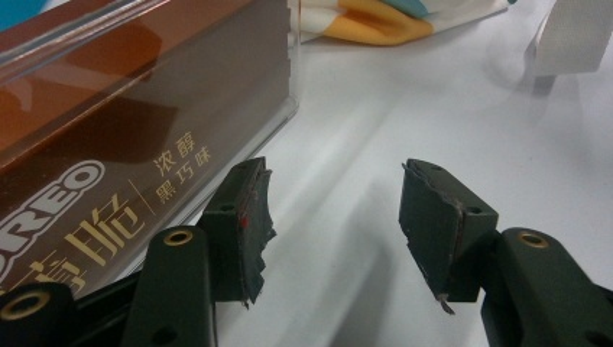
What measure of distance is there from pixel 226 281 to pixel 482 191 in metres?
0.12

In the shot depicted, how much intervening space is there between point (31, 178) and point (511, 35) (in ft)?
0.84

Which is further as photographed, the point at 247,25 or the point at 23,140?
the point at 247,25

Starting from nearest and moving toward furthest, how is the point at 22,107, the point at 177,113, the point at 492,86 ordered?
1. the point at 22,107
2. the point at 177,113
3. the point at 492,86

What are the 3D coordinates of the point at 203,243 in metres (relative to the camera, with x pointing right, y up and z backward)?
(-0.021, -0.014, -0.063)

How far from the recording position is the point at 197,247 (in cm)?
6.2

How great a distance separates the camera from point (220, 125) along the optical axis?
11.5cm

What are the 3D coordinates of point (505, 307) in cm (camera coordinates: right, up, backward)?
(4.0, -2.7, -6.2)

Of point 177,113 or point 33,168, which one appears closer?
point 33,168

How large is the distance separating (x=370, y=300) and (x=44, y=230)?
0.314 ft

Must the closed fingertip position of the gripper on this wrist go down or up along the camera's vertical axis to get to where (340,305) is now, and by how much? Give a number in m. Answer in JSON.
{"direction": "down", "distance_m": 0.038}

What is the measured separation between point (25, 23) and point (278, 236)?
0.10m

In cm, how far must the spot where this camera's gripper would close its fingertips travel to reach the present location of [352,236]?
2.0

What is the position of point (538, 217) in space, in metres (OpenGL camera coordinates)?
(0.096, -0.018, -0.130)

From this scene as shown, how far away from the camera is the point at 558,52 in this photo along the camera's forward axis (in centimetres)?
14.5

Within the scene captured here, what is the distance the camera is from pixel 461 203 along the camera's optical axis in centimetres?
7.1

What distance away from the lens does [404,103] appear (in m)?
0.17

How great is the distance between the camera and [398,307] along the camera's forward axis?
4.23 inches

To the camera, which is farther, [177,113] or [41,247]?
[177,113]

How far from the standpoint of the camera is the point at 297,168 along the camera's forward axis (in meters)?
0.14

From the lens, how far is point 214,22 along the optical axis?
0.306ft

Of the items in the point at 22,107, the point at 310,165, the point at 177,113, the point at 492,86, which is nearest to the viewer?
the point at 22,107

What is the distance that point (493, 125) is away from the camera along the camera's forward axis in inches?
6.24

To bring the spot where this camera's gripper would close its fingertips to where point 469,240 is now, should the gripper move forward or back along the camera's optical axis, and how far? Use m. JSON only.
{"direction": "back", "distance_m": 0.045}

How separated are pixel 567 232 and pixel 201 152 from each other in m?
0.15

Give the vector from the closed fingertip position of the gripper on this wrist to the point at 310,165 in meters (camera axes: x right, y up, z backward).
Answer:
(-0.008, 0.011, -0.026)
